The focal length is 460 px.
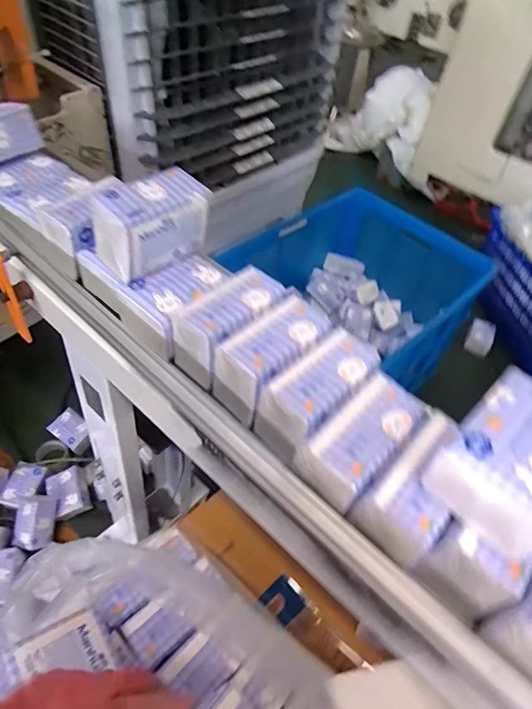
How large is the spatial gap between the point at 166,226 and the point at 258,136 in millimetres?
761

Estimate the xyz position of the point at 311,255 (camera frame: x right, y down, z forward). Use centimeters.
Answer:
(16.2, -35.1, 162.5)

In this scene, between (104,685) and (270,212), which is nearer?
(104,685)

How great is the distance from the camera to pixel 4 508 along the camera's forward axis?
4.094ft

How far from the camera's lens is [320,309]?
1591mm

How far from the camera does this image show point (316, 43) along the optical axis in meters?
1.160

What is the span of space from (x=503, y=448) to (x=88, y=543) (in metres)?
0.455

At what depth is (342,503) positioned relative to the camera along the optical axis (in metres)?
0.396

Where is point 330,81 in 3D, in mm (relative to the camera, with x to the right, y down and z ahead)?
(177, -752, 1261)

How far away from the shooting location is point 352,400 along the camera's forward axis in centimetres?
44.1

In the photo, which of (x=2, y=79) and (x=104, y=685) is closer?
(x=104, y=685)

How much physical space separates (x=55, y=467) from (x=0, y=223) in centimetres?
73.1

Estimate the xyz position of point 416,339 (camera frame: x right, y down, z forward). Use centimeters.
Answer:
(38.8, -3.9, 118.7)

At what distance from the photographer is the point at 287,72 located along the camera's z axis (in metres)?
1.118

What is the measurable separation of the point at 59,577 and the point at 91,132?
838mm

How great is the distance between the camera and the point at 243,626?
0.531 metres

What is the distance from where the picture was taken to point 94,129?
947 millimetres

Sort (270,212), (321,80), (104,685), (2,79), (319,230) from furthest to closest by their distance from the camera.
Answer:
1. (319,230)
2. (270,212)
3. (321,80)
4. (2,79)
5. (104,685)

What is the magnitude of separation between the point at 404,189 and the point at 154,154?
193.6cm

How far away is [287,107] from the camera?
3.997ft

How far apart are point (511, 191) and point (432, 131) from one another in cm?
48.1

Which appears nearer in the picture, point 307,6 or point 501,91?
point 307,6

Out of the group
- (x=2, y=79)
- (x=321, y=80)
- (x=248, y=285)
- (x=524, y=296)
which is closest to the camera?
(x=248, y=285)
